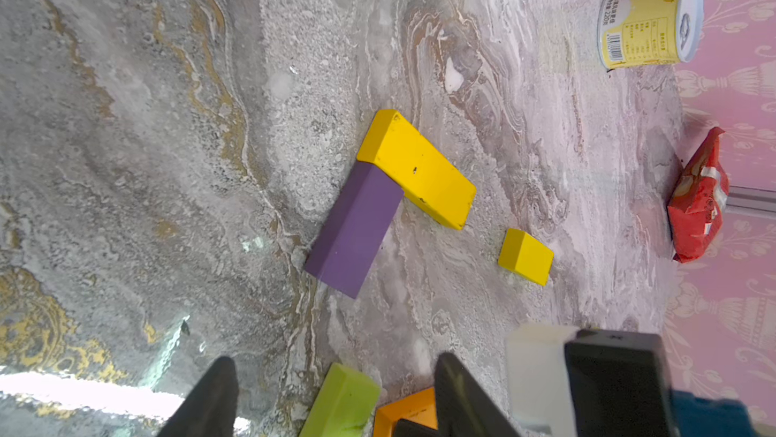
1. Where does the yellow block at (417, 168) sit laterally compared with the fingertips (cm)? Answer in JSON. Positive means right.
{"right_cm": 4.5}
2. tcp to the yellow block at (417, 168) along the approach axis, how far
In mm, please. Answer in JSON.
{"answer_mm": 117}
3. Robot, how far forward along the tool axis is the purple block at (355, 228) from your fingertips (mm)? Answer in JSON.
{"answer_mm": 85}
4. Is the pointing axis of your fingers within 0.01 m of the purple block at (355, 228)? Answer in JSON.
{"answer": false}
